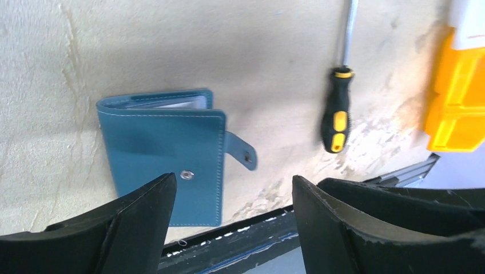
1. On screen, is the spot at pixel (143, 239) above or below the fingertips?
below
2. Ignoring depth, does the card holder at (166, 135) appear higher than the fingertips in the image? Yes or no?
yes
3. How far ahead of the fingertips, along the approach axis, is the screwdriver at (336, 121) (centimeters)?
11
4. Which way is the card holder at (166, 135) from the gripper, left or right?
left
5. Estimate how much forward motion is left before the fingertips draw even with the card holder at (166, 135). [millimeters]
22
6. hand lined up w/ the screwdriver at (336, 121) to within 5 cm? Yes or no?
no
